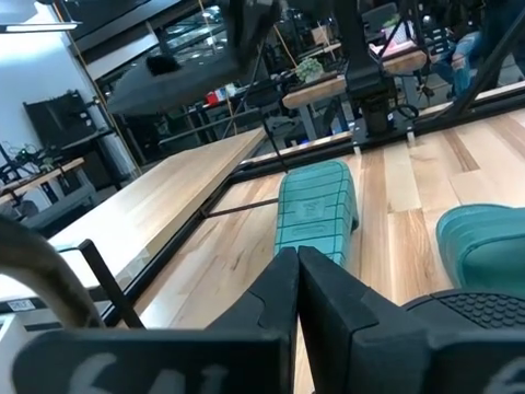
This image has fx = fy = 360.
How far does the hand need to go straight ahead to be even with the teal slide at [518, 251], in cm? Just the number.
14.7
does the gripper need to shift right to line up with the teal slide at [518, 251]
yes
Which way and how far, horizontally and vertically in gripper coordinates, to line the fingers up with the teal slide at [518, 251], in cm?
right: 18.5 / down: 7.5
